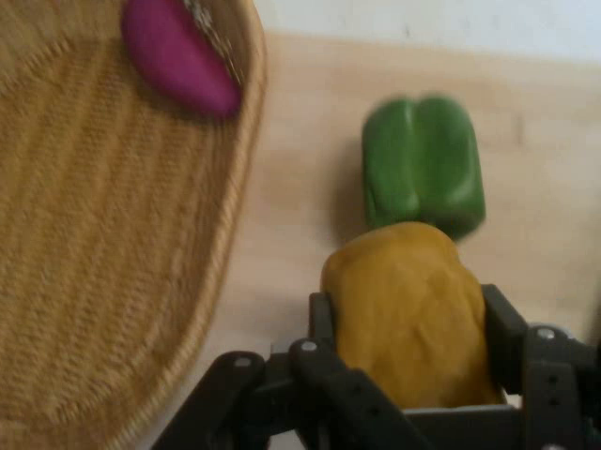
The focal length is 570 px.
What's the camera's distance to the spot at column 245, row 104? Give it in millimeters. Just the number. 306
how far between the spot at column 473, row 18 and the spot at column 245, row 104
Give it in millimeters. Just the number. 181
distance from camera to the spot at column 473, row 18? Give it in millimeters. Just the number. 384
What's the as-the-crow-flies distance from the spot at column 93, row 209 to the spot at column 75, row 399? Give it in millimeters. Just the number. 115
